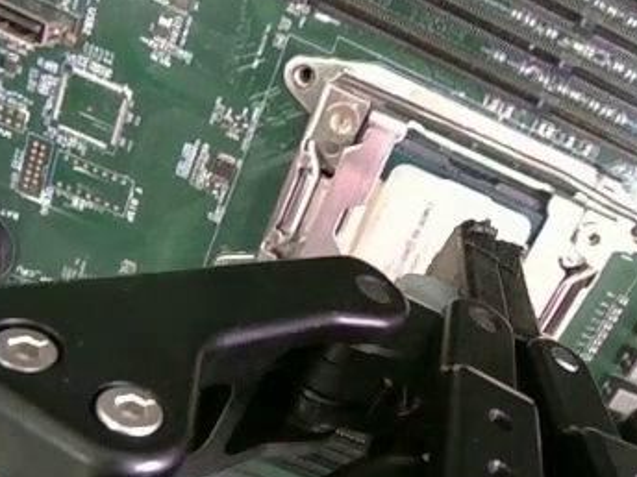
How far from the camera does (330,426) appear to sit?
0.108 meters

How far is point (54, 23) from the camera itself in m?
0.179

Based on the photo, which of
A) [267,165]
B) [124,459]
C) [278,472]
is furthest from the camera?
[278,472]

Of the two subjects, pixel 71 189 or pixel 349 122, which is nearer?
pixel 349 122

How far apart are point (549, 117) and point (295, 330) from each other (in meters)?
0.106

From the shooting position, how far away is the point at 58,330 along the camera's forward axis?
80 mm

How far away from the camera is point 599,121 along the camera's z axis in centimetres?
17.4

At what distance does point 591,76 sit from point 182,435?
13.8 centimetres

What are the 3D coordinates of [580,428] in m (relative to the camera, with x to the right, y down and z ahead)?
(0.038, 0.027, 0.100)

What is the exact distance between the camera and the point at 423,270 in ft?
0.614

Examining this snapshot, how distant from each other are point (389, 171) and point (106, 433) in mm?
125

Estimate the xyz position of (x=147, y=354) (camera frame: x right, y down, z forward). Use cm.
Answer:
(-1.8, 1.3, 8.2)

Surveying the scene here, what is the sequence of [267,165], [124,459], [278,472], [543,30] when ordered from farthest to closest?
[278,472]
[267,165]
[543,30]
[124,459]

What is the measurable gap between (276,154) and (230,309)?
10.1 centimetres

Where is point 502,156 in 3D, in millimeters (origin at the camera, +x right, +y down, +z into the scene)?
(46, -20, 180)

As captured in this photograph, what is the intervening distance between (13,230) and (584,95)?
15.2cm

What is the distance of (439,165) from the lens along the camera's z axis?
18.2 cm

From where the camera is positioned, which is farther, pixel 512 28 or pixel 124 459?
pixel 512 28

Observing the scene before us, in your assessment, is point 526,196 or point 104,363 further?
point 526,196

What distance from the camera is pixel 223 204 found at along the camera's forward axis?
198 millimetres

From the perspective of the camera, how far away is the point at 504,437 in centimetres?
8.6

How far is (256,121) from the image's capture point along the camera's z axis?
0.189m

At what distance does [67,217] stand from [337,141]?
7.7cm
